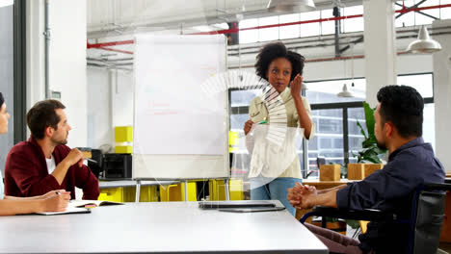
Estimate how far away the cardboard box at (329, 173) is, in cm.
446.9
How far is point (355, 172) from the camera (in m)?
4.477
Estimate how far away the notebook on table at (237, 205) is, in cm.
198.1
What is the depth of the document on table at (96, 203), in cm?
218.4
